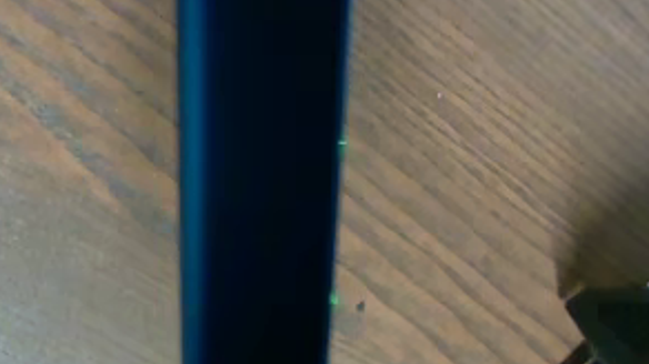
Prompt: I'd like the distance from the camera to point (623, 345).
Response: 27.6 cm

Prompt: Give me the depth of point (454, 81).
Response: 31.7 cm

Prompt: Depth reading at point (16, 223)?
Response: 24.1 cm

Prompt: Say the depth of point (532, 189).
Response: 33.3 cm

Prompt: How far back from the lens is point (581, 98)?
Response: 34.5 cm

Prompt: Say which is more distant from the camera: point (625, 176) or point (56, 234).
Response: point (625, 176)

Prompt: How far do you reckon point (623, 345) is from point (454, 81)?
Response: 12.3 cm

